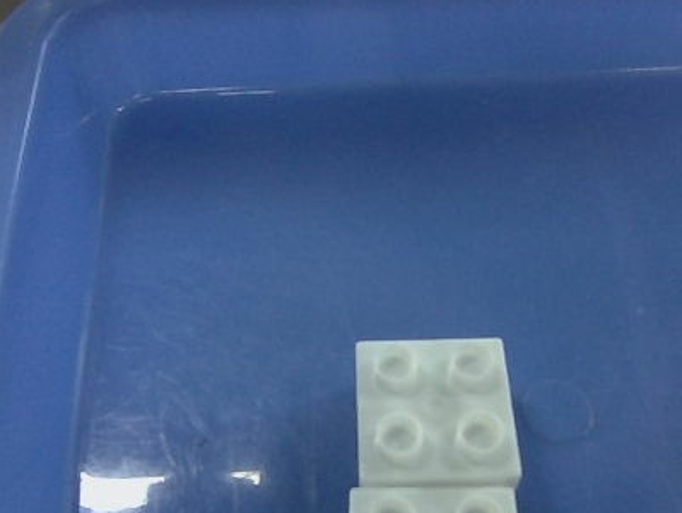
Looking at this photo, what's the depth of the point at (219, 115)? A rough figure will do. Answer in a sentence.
The range from the camera to the point at (219, 115) is 10 in.
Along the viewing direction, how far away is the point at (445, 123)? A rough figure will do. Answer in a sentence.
In this image, the depth of the point at (445, 123) is roughly 9 in.
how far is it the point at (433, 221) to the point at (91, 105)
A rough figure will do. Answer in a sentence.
The actual distance between the point at (433, 221) and the point at (91, 105) is close to 4 in.
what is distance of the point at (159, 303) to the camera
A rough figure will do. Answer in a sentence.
The camera is separated from the point at (159, 303) by 8 in.
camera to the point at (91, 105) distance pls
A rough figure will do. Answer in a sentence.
Looking through the camera, the point at (91, 105) is about 9 in away.
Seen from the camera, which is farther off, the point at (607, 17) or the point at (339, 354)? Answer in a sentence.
Given the point at (607, 17) and the point at (339, 354), the farther one from the lens is the point at (607, 17).
